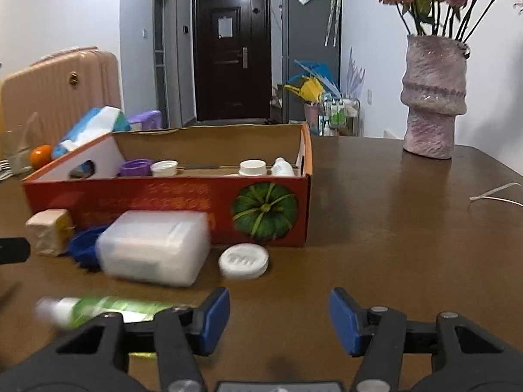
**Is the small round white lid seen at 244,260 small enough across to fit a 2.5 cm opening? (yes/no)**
no

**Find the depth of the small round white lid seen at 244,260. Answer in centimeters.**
around 26.6 cm

